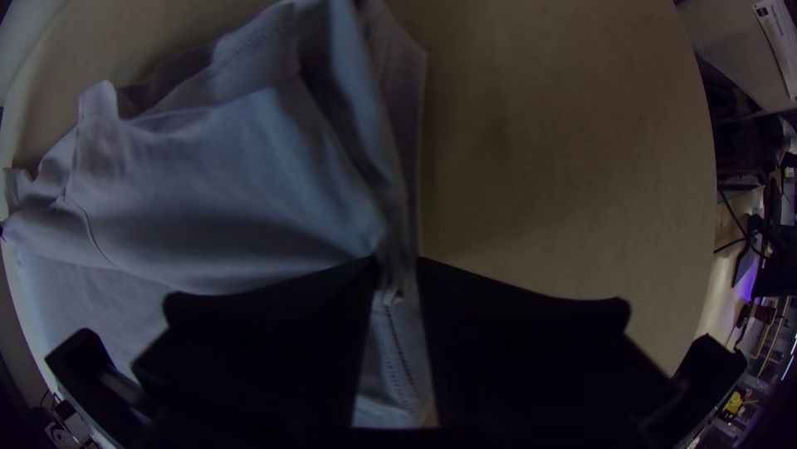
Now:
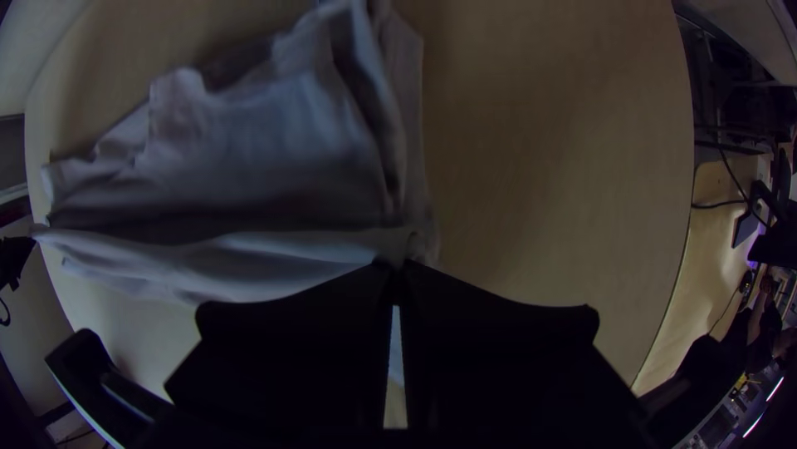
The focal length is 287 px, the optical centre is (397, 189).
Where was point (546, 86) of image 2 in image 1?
[581, 133]
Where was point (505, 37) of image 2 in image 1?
[531, 67]
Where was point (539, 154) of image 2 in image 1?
[572, 223]
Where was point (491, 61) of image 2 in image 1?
[515, 96]
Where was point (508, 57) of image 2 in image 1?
[536, 93]
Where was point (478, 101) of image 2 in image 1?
[499, 152]
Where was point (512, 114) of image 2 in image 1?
[542, 170]
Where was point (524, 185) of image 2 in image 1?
[553, 267]
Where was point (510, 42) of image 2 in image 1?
[537, 73]
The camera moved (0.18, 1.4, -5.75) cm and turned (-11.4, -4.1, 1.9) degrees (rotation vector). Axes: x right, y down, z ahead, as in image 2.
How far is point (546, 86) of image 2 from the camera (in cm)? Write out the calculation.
Same point in image 1: (581, 133)
Lens distortion: too large to triangulate
Estimated depth ~ 16.7 cm
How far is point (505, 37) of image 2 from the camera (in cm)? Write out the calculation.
Same point in image 1: (531, 67)
Lens distortion: too large to triangulate
Estimated depth ~ 16.1 cm
